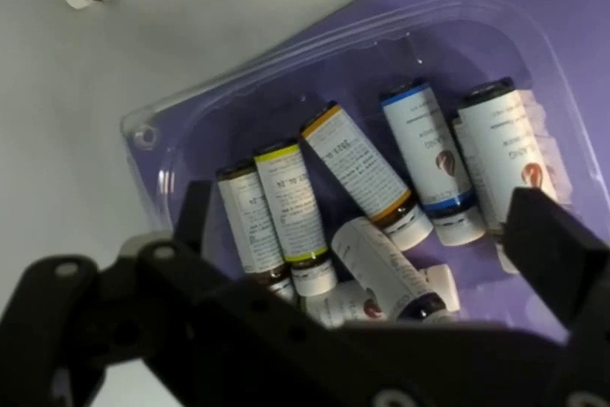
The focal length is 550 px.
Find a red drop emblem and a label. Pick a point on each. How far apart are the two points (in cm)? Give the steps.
Red drop emblem: pixel (445, 157), depth ≈ 24.6 cm
Label: pixel (338, 143), depth ≈ 26.0 cm
Offset across the image ≈ 4.6 cm
Depth offset = 26.0 - 24.6 = 1.4 cm
Distance = √(offset across the image² + depth offset²) = √(4.6² + 1.4²) = 4.8 cm
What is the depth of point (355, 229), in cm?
26.1
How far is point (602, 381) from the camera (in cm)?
7.3
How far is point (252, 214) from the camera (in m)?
0.279
